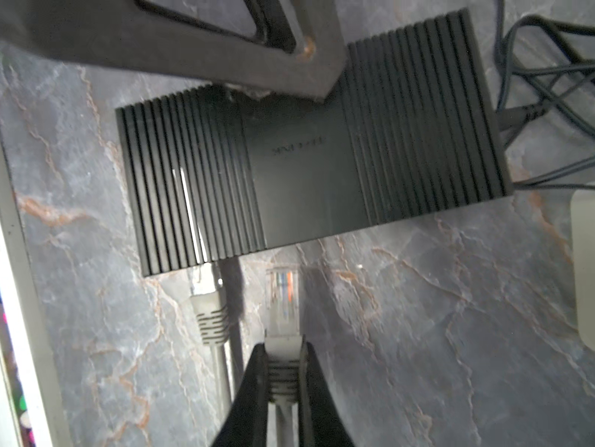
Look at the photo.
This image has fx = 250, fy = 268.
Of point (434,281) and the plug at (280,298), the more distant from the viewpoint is point (434,281).
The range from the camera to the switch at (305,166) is 4 inches.
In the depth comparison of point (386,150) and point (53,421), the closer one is point (386,150).
